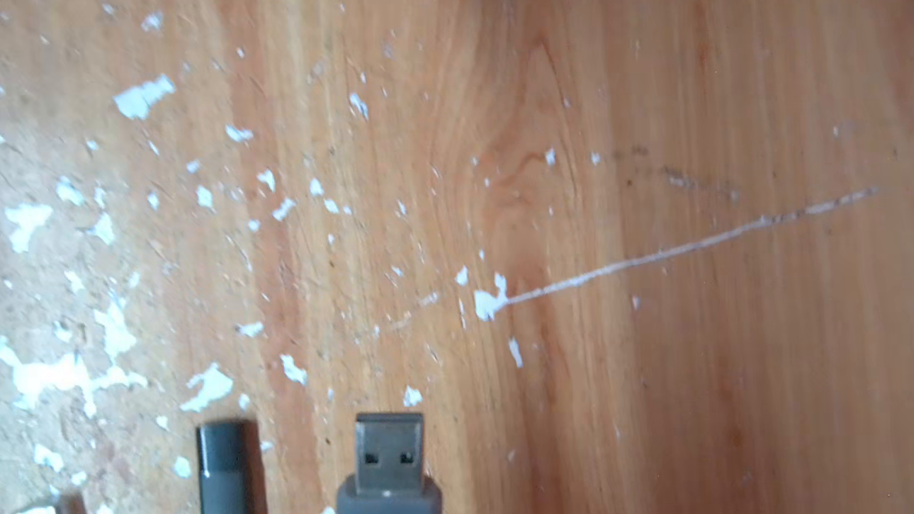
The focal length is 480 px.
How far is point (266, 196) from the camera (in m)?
0.173
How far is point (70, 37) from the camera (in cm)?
16.4
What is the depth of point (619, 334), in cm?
19.1
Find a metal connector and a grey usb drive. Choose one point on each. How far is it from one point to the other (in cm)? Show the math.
Metal connector: at (385, 432), depth: about 8.4 cm
Grey usb drive: at (385, 496), depth: about 8.4 cm
Gap across the image: about 1.1 cm
Depth gap = 8.4 - 8.4 = 0.0 cm
Straight-line distance = sqrt(gap across the image^2 + depth gap^2) = sqrt(1.1^2 + 0.0^2) = 1.1 cm
